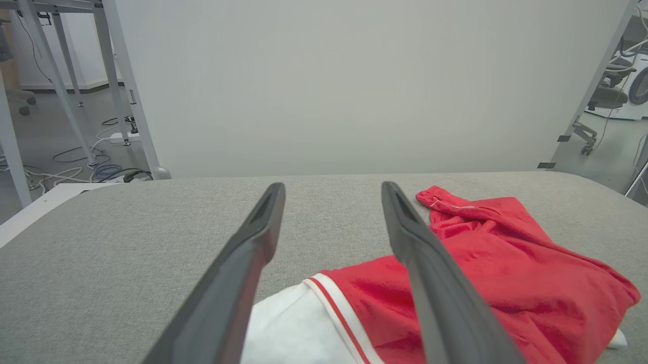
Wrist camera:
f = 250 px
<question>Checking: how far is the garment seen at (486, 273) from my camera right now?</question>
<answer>9 inches</answer>
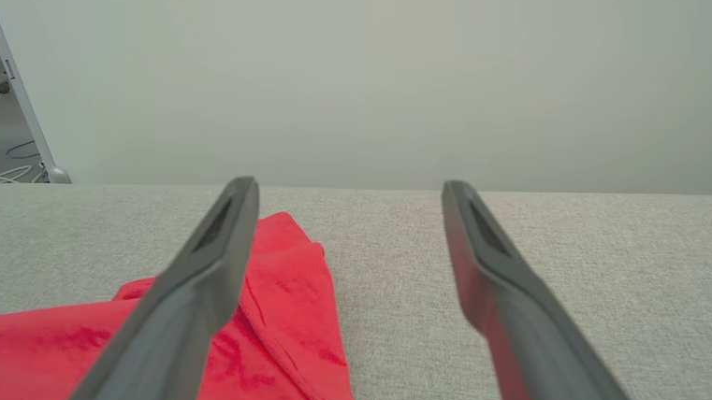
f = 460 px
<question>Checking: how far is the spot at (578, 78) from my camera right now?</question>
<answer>22 inches</answer>
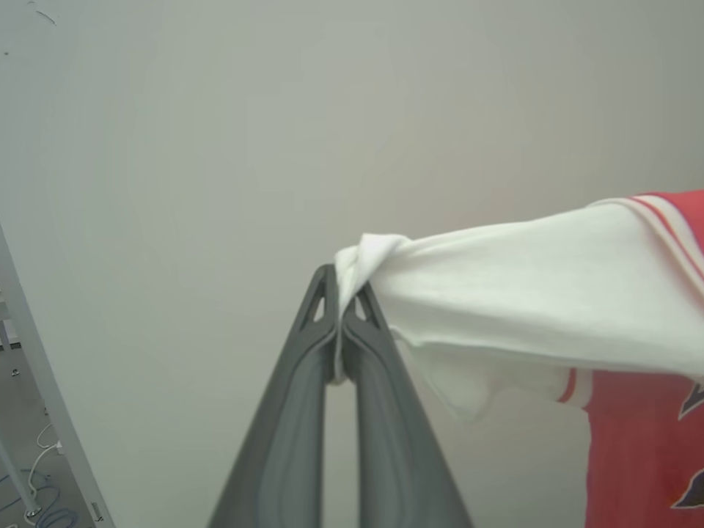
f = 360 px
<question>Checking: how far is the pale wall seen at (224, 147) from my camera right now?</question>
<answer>14 inches</answer>
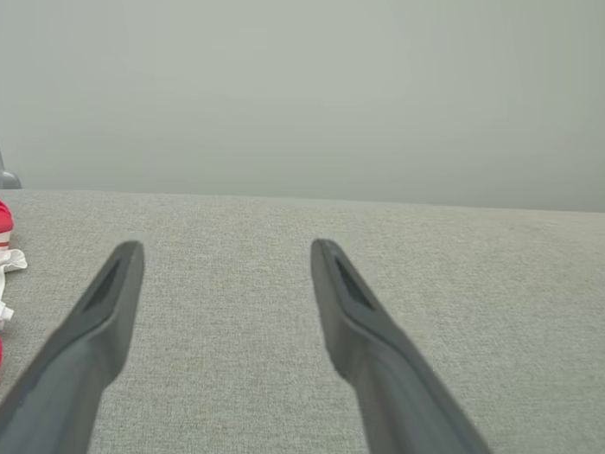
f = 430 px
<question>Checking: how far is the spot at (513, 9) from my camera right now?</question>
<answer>24 inches</answer>
